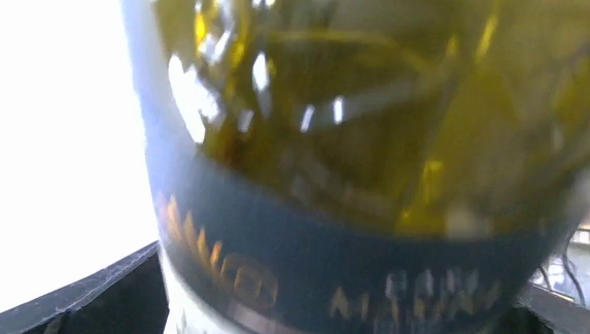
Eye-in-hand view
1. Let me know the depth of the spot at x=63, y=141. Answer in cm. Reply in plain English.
The z-distance from the camera to the spot at x=63, y=141 is 52.3 centimeters.
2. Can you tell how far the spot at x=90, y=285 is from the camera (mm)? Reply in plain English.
The distance between the lens and the spot at x=90, y=285 is 107 millimeters.
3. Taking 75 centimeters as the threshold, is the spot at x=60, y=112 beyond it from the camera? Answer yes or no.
no
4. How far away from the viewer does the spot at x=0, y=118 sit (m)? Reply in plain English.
The camera sees the spot at x=0, y=118 at a depth of 0.512 meters.
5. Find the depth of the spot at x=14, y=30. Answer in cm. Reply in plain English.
The camera sees the spot at x=14, y=30 at a depth of 51.0 centimeters.
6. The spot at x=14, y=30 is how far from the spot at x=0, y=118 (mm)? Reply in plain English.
The segment joining the spot at x=0, y=118 and the spot at x=14, y=30 has a length of 97 millimeters.
